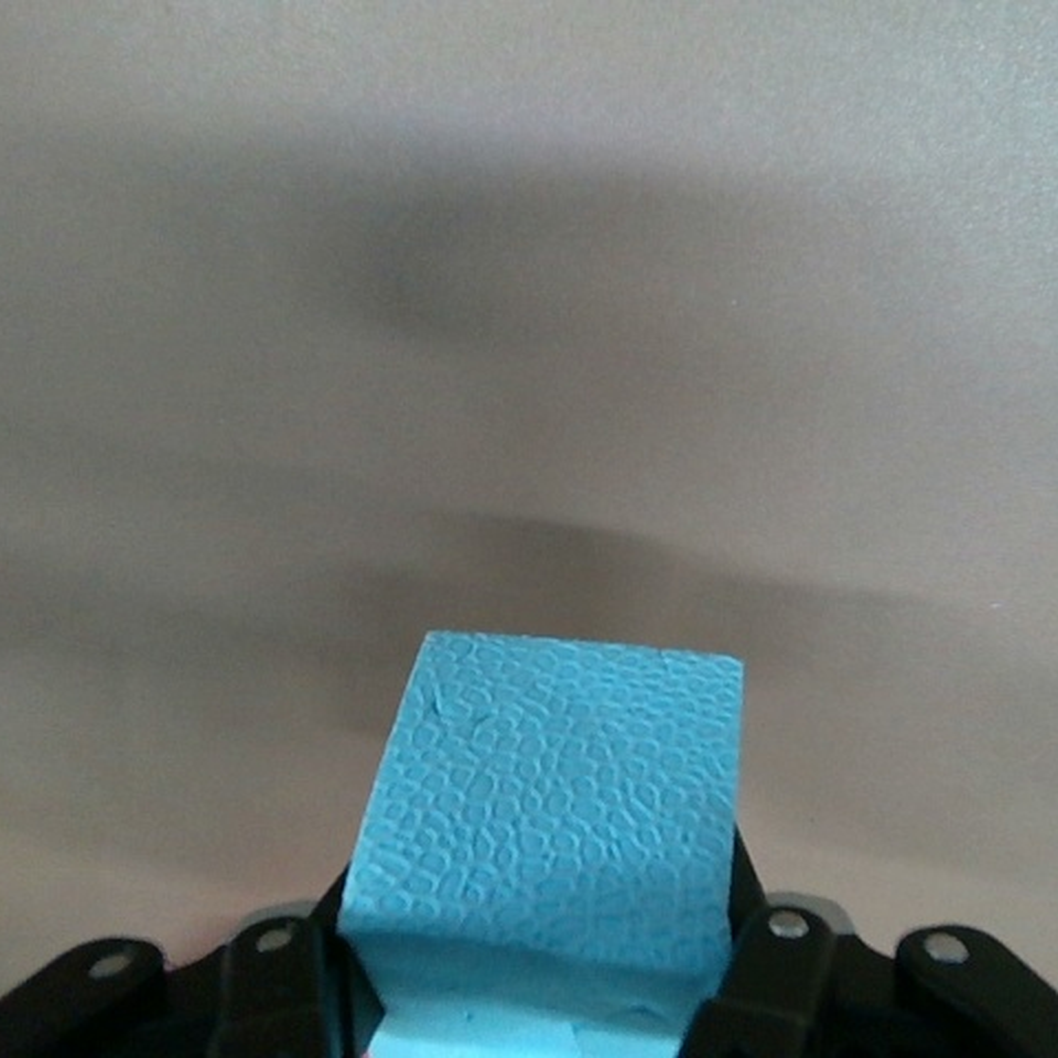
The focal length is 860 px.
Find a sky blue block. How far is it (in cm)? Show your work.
Location: (536, 891)
Endpoints: (357, 841), (729, 861)
Apparent size = sqrt((729 - 357)^2 + (861 - 841)^2) = 373 px
True size: about 5.4 cm
Distance = focal length * true size / apparent size = 860 * 5.4 / 373 = 12.5 cm
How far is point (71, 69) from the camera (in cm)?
20.6
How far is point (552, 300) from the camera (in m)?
0.207
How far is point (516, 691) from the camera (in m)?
0.144
